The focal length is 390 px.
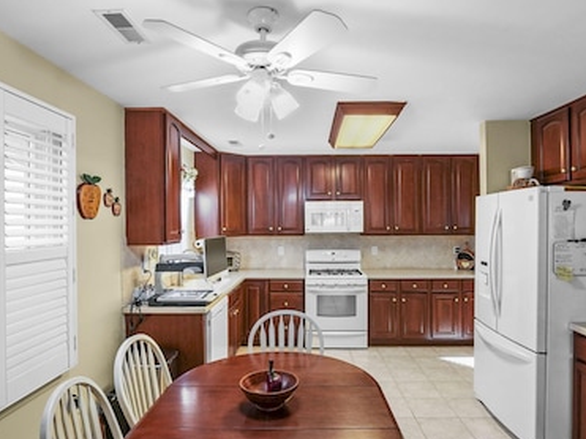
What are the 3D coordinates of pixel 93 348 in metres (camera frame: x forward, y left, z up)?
(2.55, 1.30, -0.85)

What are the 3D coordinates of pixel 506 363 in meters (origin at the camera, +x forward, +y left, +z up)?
(2.71, -1.51, -1.02)

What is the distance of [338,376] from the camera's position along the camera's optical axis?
1.88 m

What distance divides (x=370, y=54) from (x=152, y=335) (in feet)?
7.98

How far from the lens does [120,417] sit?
254 centimetres

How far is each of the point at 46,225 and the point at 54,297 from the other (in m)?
0.39

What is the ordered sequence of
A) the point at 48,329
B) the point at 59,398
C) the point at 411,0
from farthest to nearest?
the point at 48,329
the point at 411,0
the point at 59,398

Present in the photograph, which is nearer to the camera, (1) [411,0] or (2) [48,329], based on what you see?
(1) [411,0]

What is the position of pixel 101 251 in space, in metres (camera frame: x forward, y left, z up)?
(2.68, 1.30, -0.23)

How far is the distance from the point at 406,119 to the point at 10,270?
293cm

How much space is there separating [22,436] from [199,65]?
82.3 inches

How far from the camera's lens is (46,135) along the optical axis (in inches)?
81.6

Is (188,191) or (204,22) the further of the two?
(188,191)

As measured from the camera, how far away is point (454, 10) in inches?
63.5

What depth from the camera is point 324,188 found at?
5.08m

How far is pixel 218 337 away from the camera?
341 centimetres

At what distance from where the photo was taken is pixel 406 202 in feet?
16.4

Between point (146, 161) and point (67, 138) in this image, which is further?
point (146, 161)

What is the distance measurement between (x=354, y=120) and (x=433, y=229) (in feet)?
8.20

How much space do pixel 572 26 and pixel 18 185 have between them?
2642 millimetres

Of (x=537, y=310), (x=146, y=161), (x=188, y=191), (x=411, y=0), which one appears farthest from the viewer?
(x=188, y=191)

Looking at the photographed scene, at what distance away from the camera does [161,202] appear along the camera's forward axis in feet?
9.94

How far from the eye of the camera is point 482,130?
342 cm
